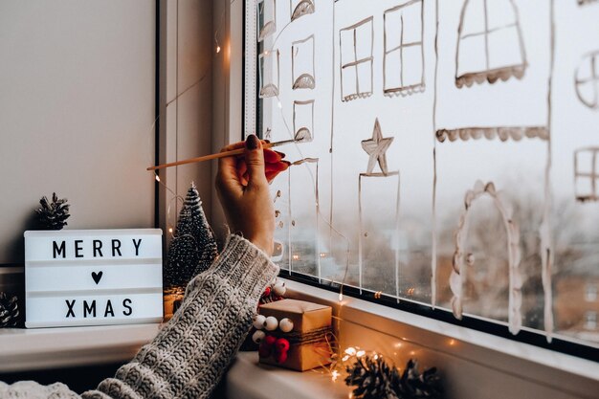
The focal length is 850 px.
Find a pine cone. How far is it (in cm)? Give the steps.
Position in the image: (53, 212)
Endpoints: (45, 229), (58, 199)
Size in pixels = sqrt((58 - 45)**2 + (229 - 199)**2) = 33 px
Actual size ~ 5.0 cm
Distance = focal length * actual size / size in pixels = 850 * 5.0 / 33 = 128.8 cm
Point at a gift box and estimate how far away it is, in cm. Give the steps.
Position in the image: (295, 334)
Endpoints: (258, 325), (329, 342)
Size in pixels = sqrt((329 - 258)**2 + (342 - 325)**2) = 73 px
Actual size ~ 8.5 cm
Distance = focal length * actual size / size in pixels = 850 * 8.5 / 73 = 99.0 cm
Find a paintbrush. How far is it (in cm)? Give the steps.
Position in the image: (218, 155)
Endpoints: (147, 168), (295, 142)
Size in pixels = sqrt((295 - 147)**2 + (168 - 142)**2) = 150 px
Actual size ~ 18.7 cm
Distance = focal length * actual size / size in pixels = 850 * 18.7 / 150 = 106.0 cm
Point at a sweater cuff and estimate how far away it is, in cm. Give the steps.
Position in the image: (245, 265)
Endpoints: (222, 252), (270, 281)
Size in pixels = sqrt((270 - 222)**2 + (281 - 252)**2) = 56 px
Actual size ~ 6.6 cm
Distance = focal length * actual size / size in pixels = 850 * 6.6 / 56 = 100.2 cm
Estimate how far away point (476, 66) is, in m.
0.863
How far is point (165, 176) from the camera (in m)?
1.389
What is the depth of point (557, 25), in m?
0.792
